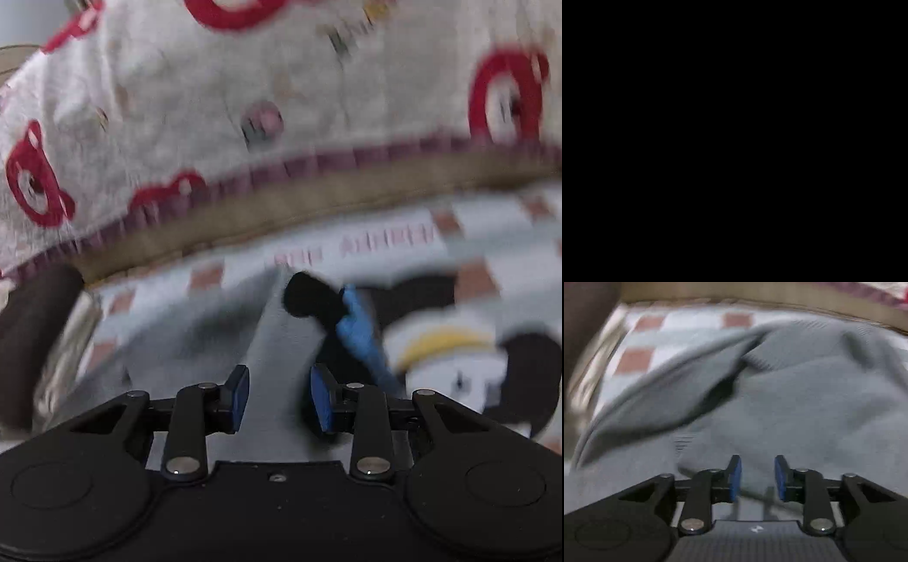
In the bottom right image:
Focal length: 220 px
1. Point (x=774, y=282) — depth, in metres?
Point (x=774, y=282) sits about 0.483 metres away.
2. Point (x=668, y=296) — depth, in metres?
Point (x=668, y=296) sits about 0.497 metres away.
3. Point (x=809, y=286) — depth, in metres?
Point (x=809, y=286) sits about 0.487 metres away.
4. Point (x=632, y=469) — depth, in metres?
Point (x=632, y=469) sits about 0.254 metres away.
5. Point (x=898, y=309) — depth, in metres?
Point (x=898, y=309) sits about 0.507 metres away.
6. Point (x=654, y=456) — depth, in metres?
Point (x=654, y=456) sits about 0.266 metres away.
